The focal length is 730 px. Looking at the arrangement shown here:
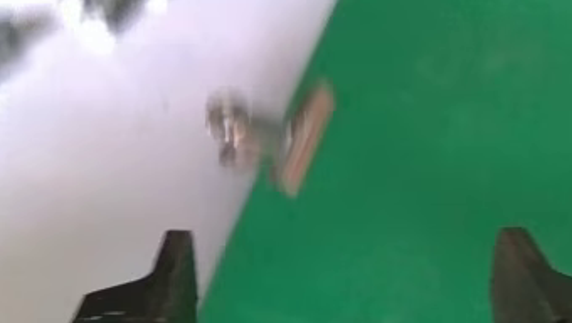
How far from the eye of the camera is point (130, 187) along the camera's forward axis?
0.52 meters

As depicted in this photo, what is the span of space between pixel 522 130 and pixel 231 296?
177 mm

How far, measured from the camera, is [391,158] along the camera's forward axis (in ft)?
1.28

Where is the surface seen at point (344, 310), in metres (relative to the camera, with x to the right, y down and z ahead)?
(0.027, 0.071, 0.341)

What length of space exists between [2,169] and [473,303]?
37.1 centimetres

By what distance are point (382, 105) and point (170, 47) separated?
0.25 m

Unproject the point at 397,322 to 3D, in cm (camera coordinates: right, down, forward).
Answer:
(5.2, 7.5, 33.3)

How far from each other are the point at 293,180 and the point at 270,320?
82 millimetres

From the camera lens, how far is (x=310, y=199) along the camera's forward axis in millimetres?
383

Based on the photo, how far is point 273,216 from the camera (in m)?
0.38

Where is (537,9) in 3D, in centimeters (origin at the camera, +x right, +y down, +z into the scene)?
(15.1, -9.0, 44.6)

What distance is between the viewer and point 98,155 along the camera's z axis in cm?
54.4

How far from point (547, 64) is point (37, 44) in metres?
0.42

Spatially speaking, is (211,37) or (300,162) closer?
(300,162)

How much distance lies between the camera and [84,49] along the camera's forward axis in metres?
0.62

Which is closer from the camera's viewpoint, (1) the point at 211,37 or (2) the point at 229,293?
(2) the point at 229,293

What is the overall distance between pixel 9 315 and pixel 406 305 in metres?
0.27

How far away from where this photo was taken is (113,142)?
55.0cm

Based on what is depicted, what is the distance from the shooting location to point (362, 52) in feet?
1.46

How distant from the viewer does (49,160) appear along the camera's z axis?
547 millimetres
